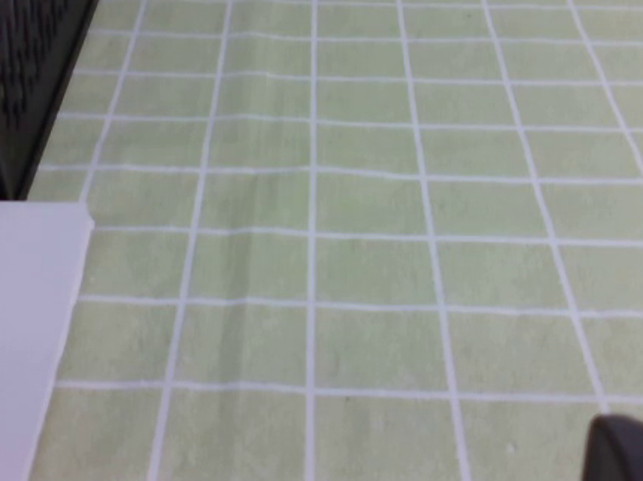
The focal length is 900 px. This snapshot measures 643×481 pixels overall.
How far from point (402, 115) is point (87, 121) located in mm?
145

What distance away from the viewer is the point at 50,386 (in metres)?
0.292

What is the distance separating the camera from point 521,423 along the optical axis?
0.979ft

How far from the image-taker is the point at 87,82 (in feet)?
1.404

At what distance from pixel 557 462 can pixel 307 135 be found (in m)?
0.185

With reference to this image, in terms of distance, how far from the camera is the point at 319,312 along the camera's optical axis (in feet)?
1.077

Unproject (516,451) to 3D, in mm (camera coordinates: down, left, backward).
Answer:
(67, -61, -291)

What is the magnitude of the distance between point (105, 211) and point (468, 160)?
0.158 meters

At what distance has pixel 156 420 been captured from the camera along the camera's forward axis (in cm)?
29.0

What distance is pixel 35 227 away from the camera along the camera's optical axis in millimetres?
344

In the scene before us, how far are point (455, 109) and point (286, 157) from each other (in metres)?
0.088

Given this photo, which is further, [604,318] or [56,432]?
[604,318]

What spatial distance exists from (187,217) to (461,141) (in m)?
0.131

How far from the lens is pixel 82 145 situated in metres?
0.393

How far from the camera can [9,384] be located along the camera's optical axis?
291 mm

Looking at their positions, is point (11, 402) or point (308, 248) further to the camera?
point (308, 248)

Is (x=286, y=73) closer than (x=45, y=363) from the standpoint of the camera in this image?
No

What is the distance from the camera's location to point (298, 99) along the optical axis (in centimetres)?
42.7

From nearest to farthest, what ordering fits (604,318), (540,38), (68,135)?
1. (604,318)
2. (68,135)
3. (540,38)

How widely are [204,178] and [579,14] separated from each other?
0.242 metres

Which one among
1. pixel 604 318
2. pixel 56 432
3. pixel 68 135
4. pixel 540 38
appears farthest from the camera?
pixel 540 38

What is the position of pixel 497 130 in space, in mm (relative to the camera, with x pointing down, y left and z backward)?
(-50, -80, -416)

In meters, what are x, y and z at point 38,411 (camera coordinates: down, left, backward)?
(0.054, 0.090, -0.284)
